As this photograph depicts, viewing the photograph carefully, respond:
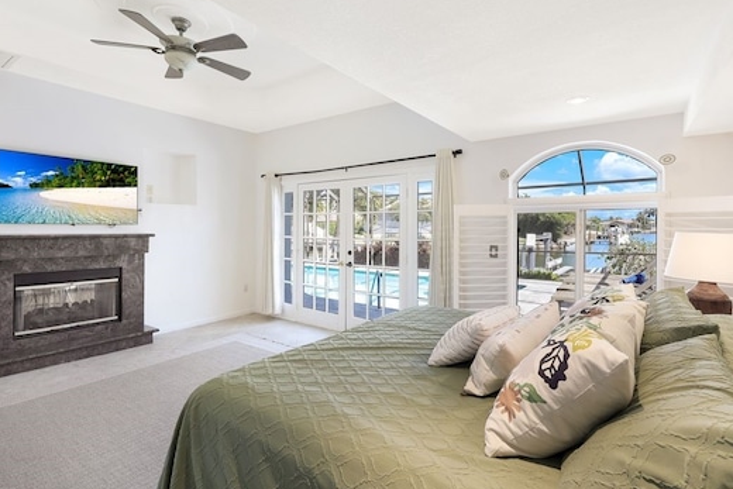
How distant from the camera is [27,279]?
12.5 feet

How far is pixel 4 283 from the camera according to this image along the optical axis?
3658 mm

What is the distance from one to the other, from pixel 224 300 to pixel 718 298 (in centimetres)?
536

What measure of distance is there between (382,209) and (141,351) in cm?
309

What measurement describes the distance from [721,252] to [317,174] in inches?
165

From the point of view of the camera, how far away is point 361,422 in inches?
47.4

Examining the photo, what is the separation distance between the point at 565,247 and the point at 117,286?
4.82m

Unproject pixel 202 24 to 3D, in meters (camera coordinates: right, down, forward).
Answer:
(-1.32, -1.78, 3.10)

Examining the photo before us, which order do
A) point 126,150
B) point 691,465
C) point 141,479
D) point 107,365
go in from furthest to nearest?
point 126,150 → point 107,365 → point 141,479 → point 691,465

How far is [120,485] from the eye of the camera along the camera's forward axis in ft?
6.67

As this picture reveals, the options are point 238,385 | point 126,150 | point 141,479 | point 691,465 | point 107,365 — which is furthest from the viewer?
point 126,150

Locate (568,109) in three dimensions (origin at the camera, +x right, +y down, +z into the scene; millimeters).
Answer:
(1577, -1057, 2970)

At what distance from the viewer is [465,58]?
213 cm

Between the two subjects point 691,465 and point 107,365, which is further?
point 107,365

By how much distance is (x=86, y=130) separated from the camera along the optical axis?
4183 mm

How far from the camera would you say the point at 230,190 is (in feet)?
18.5

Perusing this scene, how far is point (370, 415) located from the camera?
126 cm

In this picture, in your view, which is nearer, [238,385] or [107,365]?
[238,385]

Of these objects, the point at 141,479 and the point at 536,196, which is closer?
the point at 141,479

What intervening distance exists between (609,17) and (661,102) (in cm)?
156

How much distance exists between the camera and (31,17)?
319 cm

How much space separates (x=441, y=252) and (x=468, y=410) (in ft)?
9.21

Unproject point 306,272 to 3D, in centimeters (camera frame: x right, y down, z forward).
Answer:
(-85, 39, 555)
